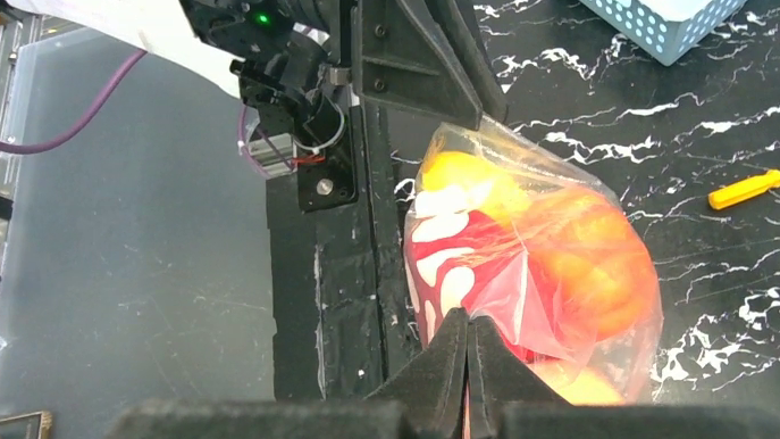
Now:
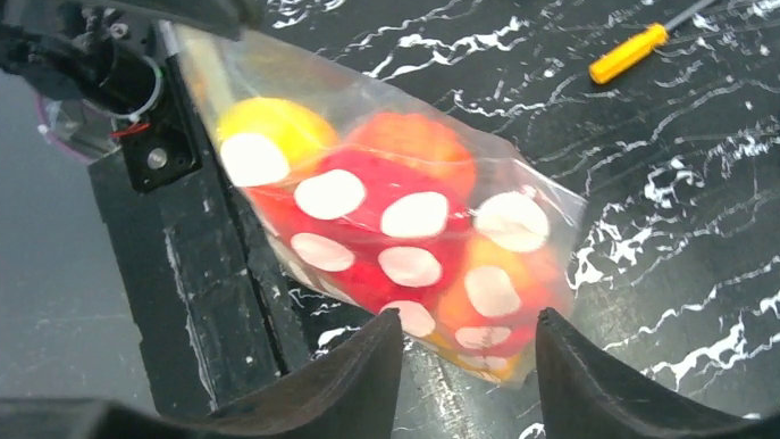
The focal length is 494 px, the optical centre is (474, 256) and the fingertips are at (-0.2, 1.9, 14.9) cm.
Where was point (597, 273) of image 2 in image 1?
[683, 372]
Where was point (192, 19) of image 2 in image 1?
[446, 115]
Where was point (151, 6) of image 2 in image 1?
[419, 107]
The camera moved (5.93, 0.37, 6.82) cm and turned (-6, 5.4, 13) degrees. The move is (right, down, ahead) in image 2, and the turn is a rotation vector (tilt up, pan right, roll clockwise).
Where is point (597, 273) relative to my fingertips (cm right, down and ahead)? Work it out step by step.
In image 1: (683, 372)
Lens distortion: small
With the camera's turn undone = (683, 372) rotated by (6, -5.4, -13) degrees = (642, 274)
Shift in x = 642 - 597 = 45 px
Pixels from centre = 642 - 474 = 168 px
Depth = (focal length × move right - pixels from centre × move ahead) / shift = (494 × 5.93 - 168 × 6.82) / 45 = (2929.42 - 1145.76) / 45 = 1783.66 / 45 = 39.6 cm
Right of the camera = (x - centre x) × depth / focal length = (597 - 474) × 39.6 / 494 = 9.9 cm
Down from the camera = (y - centre y) × depth / focal length = (273 - 256) × 39.6 / 494 = 1.4 cm
Offset = (right, down, depth) - fingertips = (9.9, 1.4, 39.6) - (-0.2, 1.9, 14.9) = (10.1, -0.5, 24.7) cm
Would the fingertips close on that exact spot? no
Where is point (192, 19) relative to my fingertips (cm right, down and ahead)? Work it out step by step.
In image 1: (446, 115)
Lens distortion: small
With the camera's turn undone = (446, 115) rotated by (6, -5.4, -13) degrees = (359, 71)
Shift in x = 359 - 192 = 167 px
Pixels from centre = 359 - 474 = -115 px
Depth = (focal length × move right - pixels from centre × move ahead) / shift = (494 × 5.93 - (-115) × 6.82) / 167 = (2929.42 - (-784.3)) / 167 = 3713.72 / 167 = 22.2 cm
Right of the camera ≈ -12.8 cm
Down from the camera ≈ -10.8 cm
Offset = (right, down, depth) - fingertips = (-12.8, -10.8, 22.2) - (-0.2, 1.9, 14.9) = (-12.6, -12.7, 7.3) cm
Would the fingertips close on that exact spot? no
